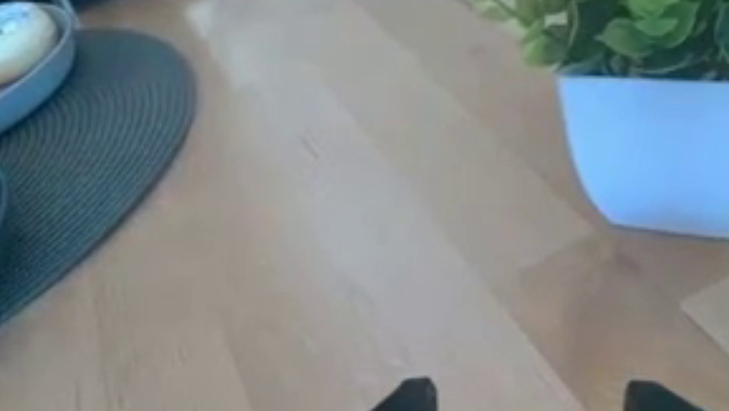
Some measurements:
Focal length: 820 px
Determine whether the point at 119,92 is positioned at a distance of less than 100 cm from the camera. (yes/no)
Yes.
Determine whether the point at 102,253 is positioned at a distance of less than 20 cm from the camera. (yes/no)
No.
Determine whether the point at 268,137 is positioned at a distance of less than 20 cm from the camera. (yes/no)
No.
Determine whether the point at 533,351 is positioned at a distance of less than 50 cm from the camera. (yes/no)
Yes.
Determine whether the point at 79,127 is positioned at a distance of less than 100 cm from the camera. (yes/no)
Yes.
